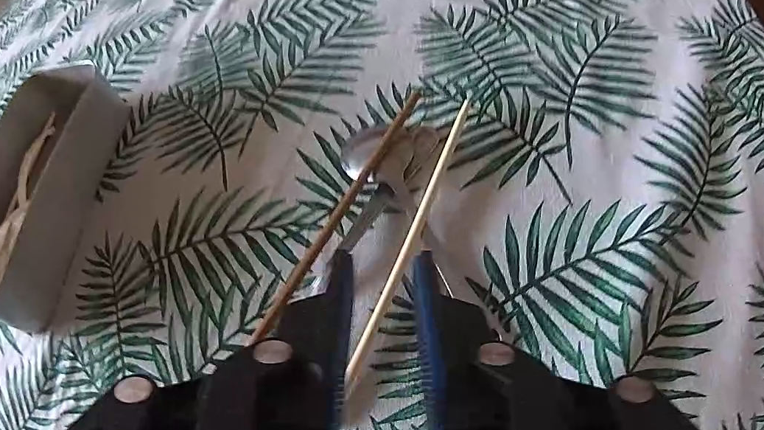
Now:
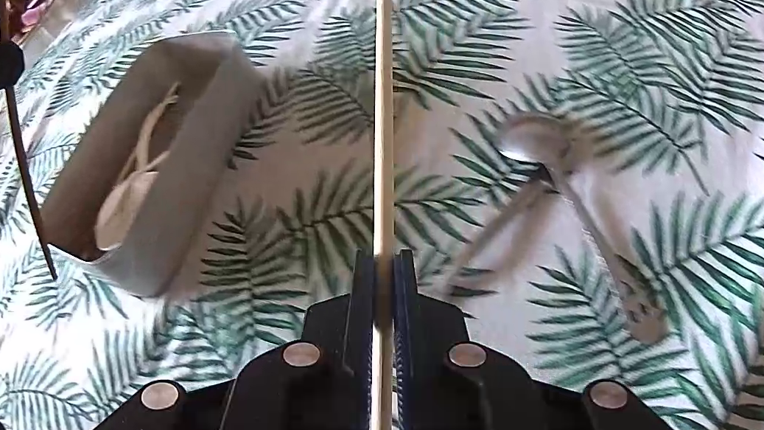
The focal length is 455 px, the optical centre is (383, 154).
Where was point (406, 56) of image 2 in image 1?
[259, 73]
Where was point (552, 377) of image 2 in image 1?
[398, 405]
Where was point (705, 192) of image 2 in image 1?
[569, 203]
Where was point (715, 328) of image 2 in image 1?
[577, 353]
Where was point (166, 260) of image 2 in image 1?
[46, 297]
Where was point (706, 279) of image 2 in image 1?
[568, 299]
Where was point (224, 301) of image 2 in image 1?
[97, 335]
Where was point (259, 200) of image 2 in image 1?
[122, 234]
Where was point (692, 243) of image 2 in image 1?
[553, 259]
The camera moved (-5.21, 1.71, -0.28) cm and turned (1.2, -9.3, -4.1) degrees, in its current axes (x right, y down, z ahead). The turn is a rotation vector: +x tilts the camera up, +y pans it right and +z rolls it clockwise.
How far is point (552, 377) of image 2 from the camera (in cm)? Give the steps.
Same point in image 1: (398, 405)
Lens distortion: too large to triangulate
Depth ≈ 18.7 cm
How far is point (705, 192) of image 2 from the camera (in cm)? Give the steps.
Same point in image 1: (569, 203)
Lens distortion: too large to triangulate
Depth ≈ 21.6 cm
